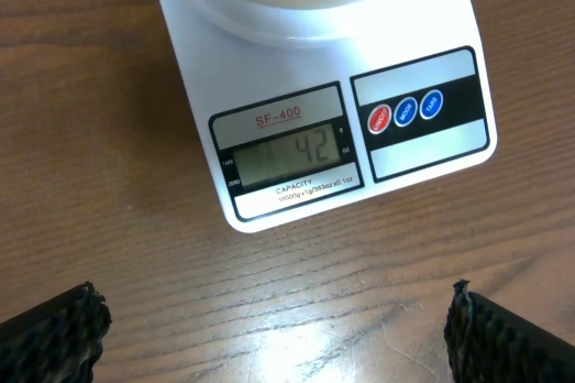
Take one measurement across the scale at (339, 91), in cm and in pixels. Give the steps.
Real size ≈ 14.8 cm
Edge pixels: (193, 113), (478, 34)
Size in pixels = √((478 - 193)² + (113 - 34)²) = 296 px
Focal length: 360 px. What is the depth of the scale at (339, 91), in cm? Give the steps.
Distance from the camera = focal length × real size / size in pixels = 360 × 14.8 / 296 = 18.0 cm
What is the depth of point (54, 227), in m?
0.185
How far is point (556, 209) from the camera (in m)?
0.209
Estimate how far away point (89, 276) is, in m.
0.187
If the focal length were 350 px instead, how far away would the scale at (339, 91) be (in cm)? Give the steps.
Distance from the camera = focal length × real size / size in pixels = 350 × 14.8 / 296 = 17.5 cm
